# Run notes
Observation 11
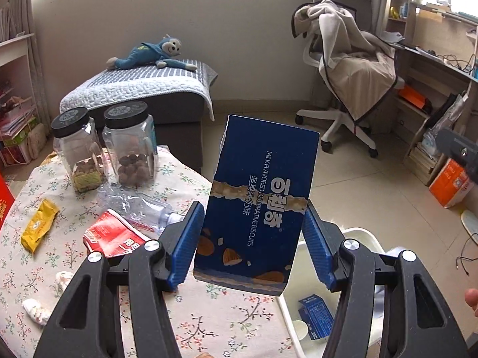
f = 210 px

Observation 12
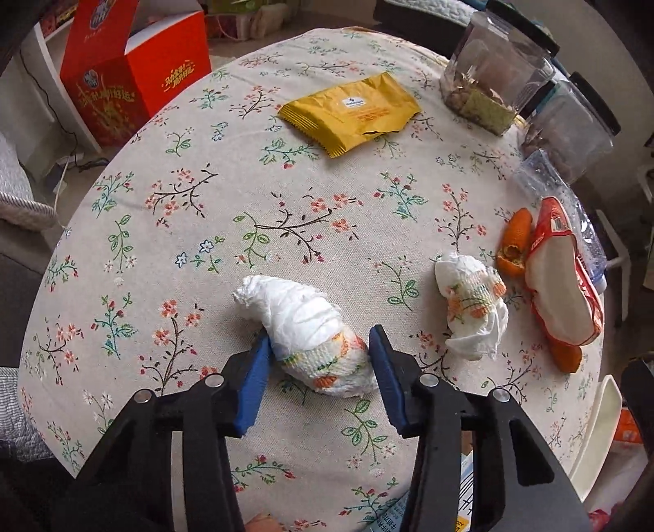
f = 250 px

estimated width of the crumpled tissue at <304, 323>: 3.7 cm
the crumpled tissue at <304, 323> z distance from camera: 10.5 cm
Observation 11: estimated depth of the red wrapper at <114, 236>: 24.6 cm
